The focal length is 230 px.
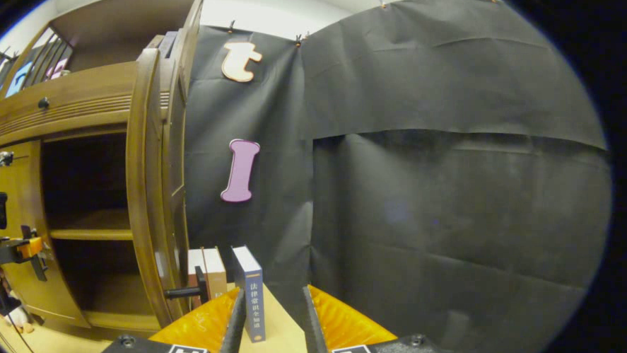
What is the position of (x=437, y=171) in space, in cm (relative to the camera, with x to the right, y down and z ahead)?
(36.5, -2.6, 59.5)

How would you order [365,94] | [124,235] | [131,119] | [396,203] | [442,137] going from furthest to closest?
[365,94] > [396,203] > [442,137] > [124,235] > [131,119]

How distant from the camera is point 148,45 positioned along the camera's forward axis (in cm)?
47.4

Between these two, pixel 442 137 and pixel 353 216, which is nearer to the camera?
pixel 442 137

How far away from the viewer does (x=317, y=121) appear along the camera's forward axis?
1087 millimetres

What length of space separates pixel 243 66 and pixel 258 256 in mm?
1157

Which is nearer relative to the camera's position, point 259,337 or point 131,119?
point 131,119

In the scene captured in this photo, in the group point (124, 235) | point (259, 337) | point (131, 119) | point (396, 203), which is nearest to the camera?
point (131, 119)

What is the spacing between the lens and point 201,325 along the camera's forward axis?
3.01 inches

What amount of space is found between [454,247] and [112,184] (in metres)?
1.060

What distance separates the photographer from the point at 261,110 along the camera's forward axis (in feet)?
3.577

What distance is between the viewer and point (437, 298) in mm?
527

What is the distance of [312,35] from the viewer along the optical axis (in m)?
1.133

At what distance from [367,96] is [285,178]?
62.2 cm

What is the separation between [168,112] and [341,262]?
0.898 metres

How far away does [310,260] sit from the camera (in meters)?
1.212

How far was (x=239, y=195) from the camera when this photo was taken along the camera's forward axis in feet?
3.444

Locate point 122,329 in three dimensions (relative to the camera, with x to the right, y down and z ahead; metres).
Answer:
(-0.525, 0.488, 0.324)

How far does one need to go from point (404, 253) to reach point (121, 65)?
925 mm

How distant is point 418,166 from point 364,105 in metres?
0.337

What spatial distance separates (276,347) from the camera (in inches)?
17.95

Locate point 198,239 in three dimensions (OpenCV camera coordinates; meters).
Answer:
(-0.547, 0.340, 0.953)
